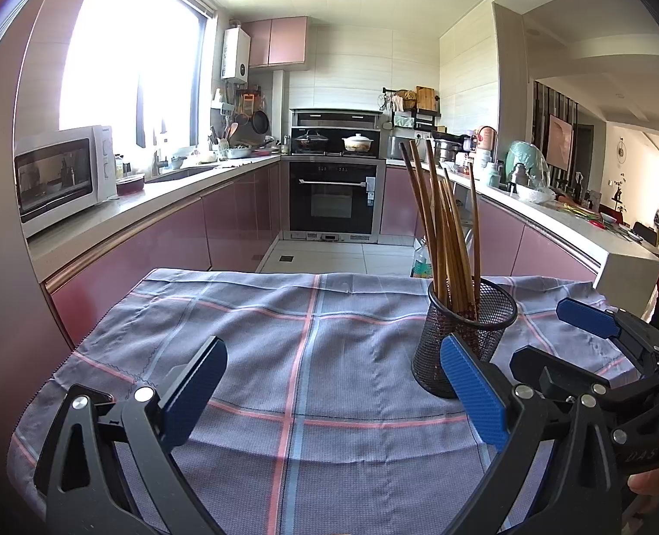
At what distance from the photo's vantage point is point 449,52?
1783 millimetres

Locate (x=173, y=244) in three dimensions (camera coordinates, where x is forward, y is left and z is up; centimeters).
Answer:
(75.7, 50.6, 7.1)

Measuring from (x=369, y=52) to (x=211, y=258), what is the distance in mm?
2592

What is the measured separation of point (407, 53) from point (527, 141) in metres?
1.659

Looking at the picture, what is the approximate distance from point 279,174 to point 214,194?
1.290 meters

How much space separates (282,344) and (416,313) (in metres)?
0.182

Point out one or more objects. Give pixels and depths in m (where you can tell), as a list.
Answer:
- oven [336,194]: 2.300 m
- microwave [63,172]
- cloth [297,371]: 0.253 m
- holder [466,332]

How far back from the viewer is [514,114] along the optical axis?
1.259m

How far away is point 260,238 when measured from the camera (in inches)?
73.80

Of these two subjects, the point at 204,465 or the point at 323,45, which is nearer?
the point at 204,465

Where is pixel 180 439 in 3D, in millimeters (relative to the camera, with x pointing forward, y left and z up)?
(64, 49, -57)

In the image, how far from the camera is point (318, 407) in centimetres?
21.7

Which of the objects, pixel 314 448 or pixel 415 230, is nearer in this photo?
pixel 314 448

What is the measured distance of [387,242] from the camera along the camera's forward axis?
8.118 feet

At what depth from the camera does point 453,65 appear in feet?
5.825

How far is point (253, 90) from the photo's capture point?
7.337ft

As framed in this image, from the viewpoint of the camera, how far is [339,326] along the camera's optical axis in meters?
0.317

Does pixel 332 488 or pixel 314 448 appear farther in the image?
pixel 314 448
